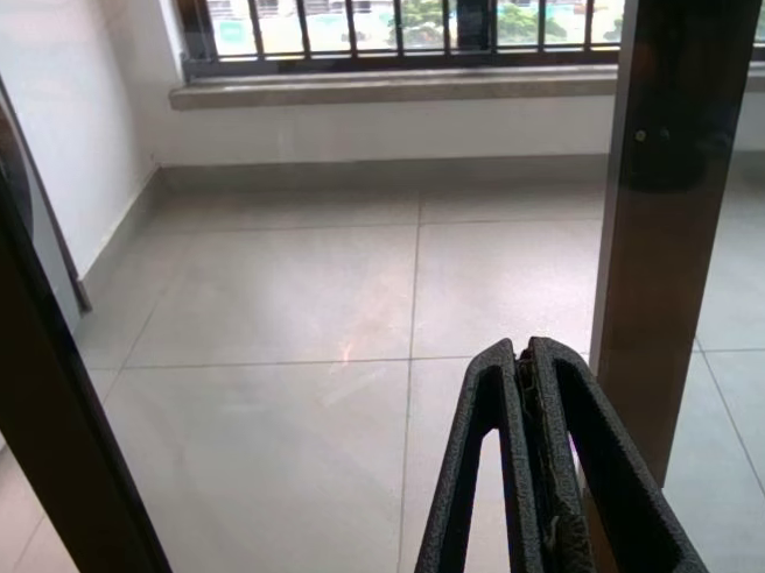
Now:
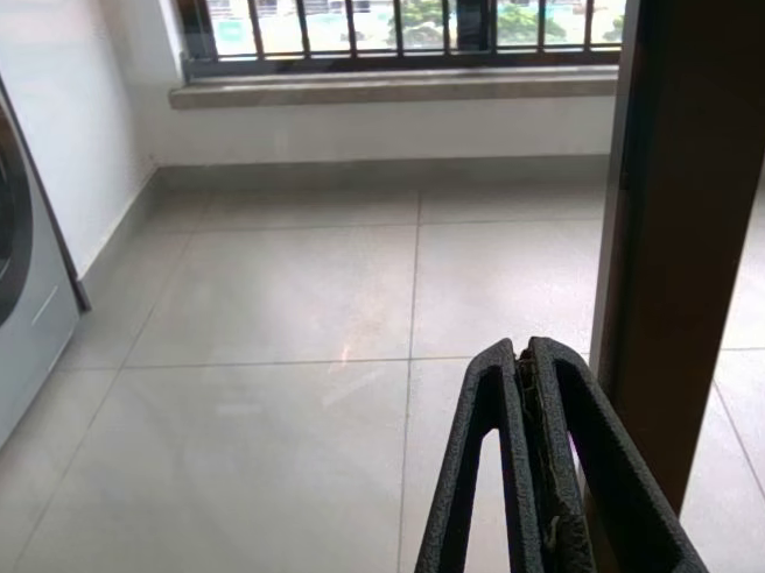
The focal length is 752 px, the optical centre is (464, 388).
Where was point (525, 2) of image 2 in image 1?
[525, 2]
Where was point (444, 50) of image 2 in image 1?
[445, 50]
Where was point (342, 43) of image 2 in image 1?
[342, 43]
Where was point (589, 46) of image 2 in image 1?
[589, 45]
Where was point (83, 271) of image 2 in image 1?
[84, 272]
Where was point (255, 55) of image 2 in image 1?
[256, 55]
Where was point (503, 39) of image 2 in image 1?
[503, 39]
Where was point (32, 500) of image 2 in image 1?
[33, 499]
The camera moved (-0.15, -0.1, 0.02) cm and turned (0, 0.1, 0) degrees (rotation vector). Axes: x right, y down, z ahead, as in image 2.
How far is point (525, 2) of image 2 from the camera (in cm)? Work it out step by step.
In image 1: (525, 2)
Lens distortion: small
Without the rotation = (525, 2) rotated by (0, -0.1, 0) degrees = (524, 2)
Shift in x = 524 - 525 = -1 px, too small to triangulate
Depth ≈ 187.3 cm
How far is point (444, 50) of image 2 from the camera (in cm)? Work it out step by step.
In image 1: (445, 50)
Lens distortion: small
Without the rotation = (445, 50) rotated by (0, -0.1, 0) degrees = (444, 50)
Shift in x = 444 - 444 = 0 px, too small to triangulate
Depth ≈ 193.5 cm
